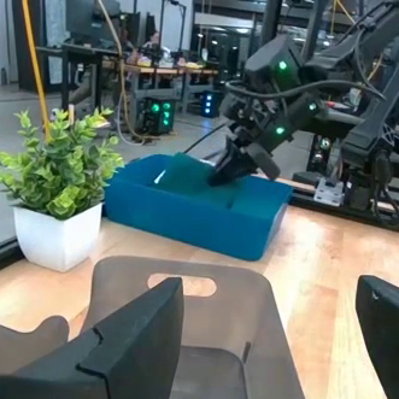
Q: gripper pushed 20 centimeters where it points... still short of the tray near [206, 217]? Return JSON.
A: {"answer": true}
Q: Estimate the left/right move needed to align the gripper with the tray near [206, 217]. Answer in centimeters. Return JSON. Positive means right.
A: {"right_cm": -4.5}
